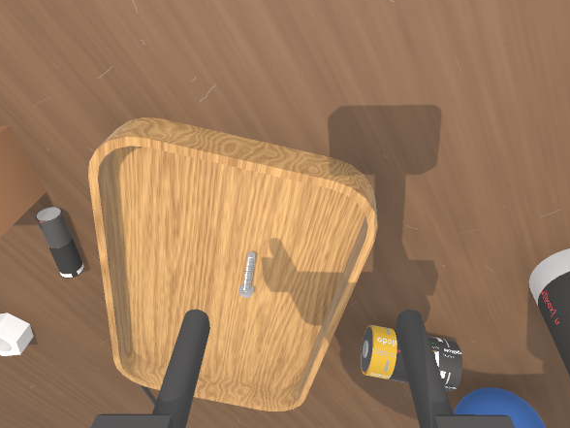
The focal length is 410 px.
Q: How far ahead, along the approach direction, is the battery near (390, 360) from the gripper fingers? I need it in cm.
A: About 8.0 centimeters along the axis.
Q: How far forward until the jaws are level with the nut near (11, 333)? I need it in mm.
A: Something like 126 millimeters.
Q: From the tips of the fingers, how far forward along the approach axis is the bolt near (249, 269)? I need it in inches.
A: Looks like 4.0 inches.
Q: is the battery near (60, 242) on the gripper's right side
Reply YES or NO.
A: NO
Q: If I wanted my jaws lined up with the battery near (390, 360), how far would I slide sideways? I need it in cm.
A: It's 5.7 centimeters right.
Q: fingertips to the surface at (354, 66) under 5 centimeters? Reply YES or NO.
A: NO
